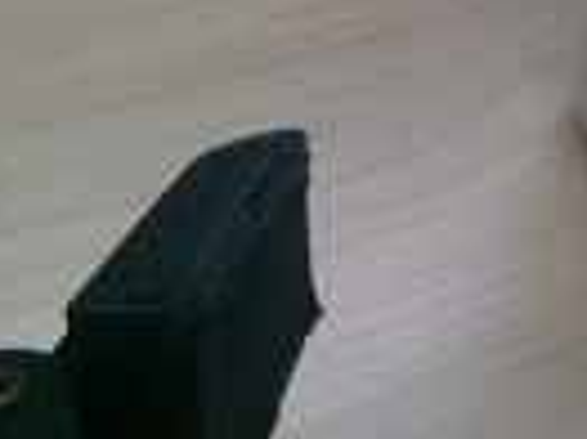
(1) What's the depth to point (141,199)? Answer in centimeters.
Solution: About 27.6 centimetres
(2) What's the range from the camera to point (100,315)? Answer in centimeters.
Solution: About 7.5 centimetres
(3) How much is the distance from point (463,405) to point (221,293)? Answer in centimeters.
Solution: About 17.1 centimetres
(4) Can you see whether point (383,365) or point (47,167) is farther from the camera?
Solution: Point (47,167)
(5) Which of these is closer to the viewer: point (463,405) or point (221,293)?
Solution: Point (221,293)
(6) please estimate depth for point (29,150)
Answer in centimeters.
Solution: About 28.7 centimetres
